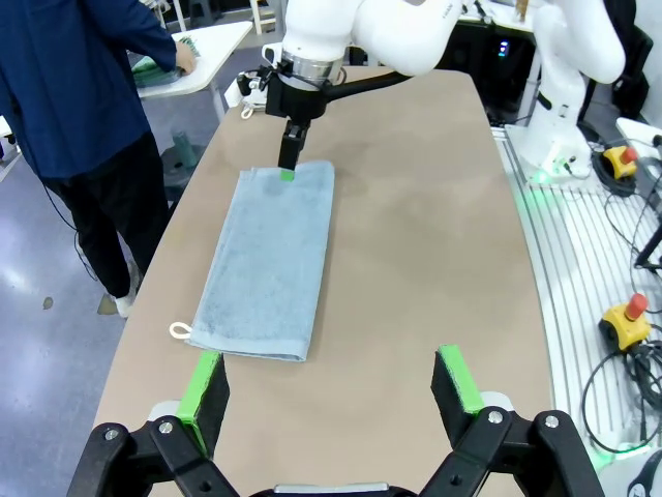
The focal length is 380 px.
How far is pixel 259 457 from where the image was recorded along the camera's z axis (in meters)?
0.387

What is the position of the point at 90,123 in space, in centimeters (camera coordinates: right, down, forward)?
(-54.1, -29.8, 69.2)

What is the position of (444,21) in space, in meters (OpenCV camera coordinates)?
(0.143, -0.293, 0.390)

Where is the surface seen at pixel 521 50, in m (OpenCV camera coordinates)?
(1.214, -1.296, 1.902)

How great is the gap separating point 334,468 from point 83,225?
3.598 ft

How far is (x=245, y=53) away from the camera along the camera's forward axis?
310.2cm

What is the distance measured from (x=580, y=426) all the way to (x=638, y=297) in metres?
0.244

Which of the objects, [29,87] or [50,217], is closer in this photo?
[29,87]

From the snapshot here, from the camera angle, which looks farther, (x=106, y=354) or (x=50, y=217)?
(x=50, y=217)

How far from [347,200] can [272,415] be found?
35.9cm

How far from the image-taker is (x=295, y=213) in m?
0.606

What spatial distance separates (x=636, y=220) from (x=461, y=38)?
1.366 m

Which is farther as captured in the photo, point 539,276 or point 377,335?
point 539,276

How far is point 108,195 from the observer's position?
0.855 m

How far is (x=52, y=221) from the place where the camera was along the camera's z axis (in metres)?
1.949

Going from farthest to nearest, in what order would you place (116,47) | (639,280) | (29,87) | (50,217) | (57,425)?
(50,217) → (57,425) → (116,47) → (639,280) → (29,87)

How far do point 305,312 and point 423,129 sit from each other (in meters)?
0.462

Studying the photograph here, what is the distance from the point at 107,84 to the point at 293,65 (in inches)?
20.73

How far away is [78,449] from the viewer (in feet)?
3.780

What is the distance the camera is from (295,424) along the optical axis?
40.9cm

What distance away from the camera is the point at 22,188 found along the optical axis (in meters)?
2.209

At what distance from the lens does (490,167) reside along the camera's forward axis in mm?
650

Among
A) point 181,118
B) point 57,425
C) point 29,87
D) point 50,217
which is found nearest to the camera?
point 29,87
